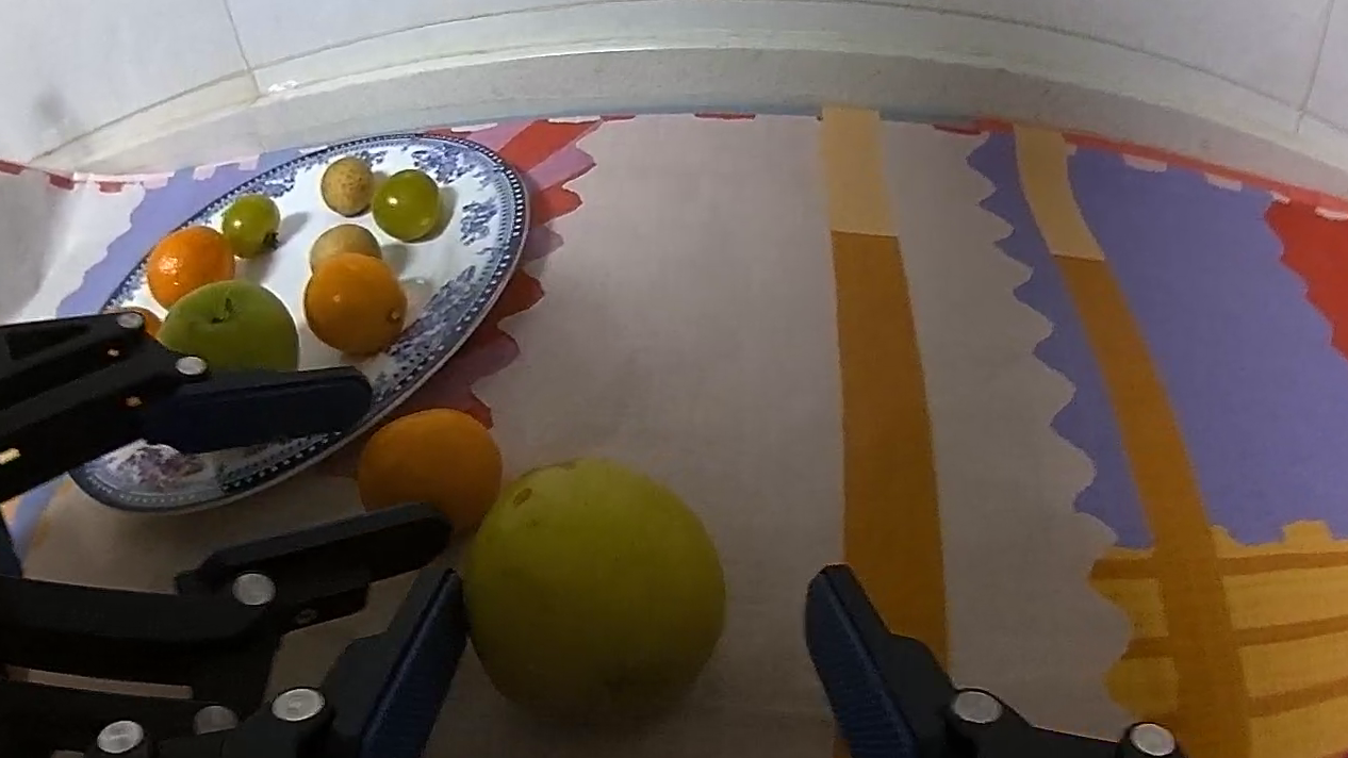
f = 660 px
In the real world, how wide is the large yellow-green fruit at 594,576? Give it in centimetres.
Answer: 4.5
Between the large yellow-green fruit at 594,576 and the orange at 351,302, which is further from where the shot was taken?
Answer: orange
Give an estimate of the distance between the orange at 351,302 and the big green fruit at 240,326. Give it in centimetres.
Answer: 3.7
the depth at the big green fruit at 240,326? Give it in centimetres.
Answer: 16.2
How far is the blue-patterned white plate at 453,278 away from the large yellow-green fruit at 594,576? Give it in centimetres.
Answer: 14.1
